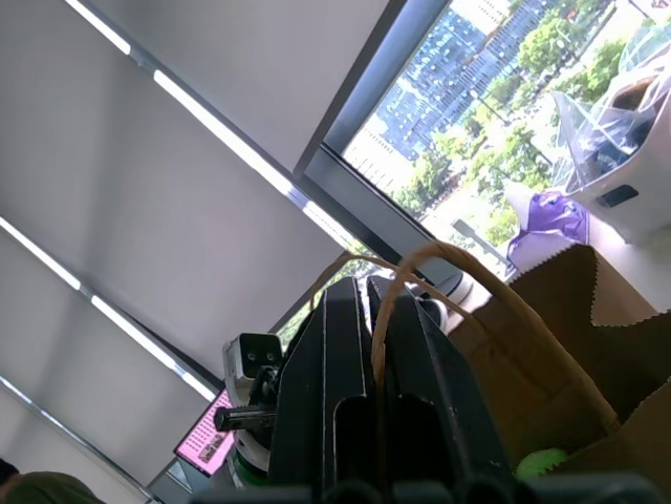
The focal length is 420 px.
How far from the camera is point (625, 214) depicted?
47.4cm

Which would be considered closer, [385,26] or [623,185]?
[623,185]

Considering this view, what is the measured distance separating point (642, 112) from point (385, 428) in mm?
543

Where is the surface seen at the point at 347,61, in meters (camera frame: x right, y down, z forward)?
(0.032, -0.381, 0.824)

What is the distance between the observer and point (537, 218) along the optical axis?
2.058 feet

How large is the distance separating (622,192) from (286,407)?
52.2 cm

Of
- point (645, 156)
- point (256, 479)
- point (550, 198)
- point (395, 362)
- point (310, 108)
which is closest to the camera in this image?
point (395, 362)

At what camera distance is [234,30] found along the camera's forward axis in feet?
3.039

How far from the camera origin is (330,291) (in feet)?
0.278

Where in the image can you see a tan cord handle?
[437,251]

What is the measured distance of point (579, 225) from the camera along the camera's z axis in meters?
0.603

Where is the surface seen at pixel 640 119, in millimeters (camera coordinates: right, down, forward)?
(338, -146, 450)

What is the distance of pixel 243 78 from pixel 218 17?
0.137 meters

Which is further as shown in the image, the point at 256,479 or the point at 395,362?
the point at 256,479

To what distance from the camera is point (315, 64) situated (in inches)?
34.21

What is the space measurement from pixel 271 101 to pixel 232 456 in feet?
2.812

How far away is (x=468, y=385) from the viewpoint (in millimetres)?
64

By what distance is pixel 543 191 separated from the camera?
2.163ft
